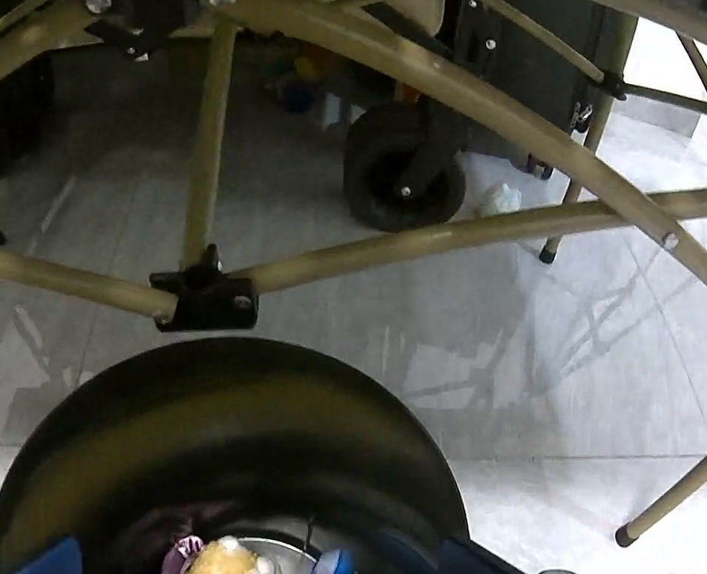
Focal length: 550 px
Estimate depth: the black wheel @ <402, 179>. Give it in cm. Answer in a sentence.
The black wheel @ <402, 179> appears at a camera distance of 71.6 centimeters.

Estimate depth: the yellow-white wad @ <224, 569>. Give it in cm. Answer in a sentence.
The yellow-white wad @ <224, 569> appears at a camera distance of 33.1 centimeters.

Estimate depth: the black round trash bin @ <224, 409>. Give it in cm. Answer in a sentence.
The black round trash bin @ <224, 409> appears at a camera distance of 29.9 centimeters.

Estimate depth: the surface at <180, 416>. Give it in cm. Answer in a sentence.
The surface at <180, 416> appears at a camera distance of 29.4 centimeters.

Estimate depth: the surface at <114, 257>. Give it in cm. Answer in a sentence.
The surface at <114, 257> appears at a camera distance of 70.3 centimeters.

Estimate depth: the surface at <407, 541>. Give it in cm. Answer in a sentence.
The surface at <407, 541> appears at a camera distance of 27.1 centimeters.

